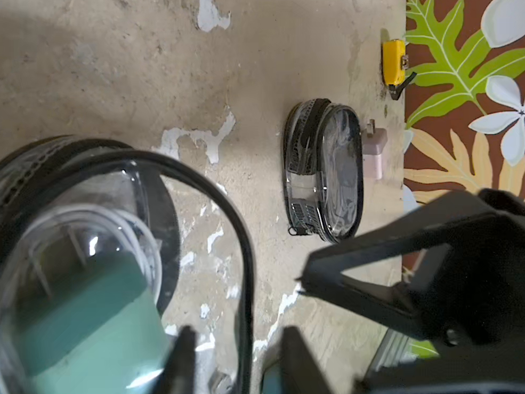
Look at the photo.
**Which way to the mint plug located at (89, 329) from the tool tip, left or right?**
Left.

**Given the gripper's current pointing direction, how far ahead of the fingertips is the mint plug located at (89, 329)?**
0.011m.

